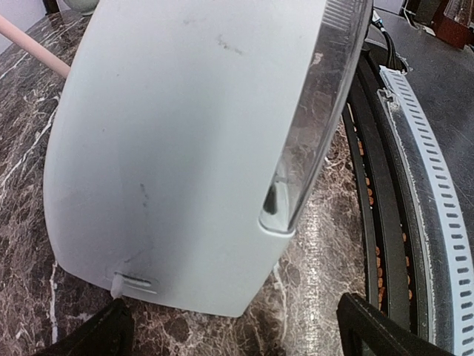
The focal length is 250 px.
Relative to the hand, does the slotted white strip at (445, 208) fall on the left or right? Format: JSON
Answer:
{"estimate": "right"}
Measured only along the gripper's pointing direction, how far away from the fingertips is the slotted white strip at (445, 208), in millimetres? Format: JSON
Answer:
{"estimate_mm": 95}
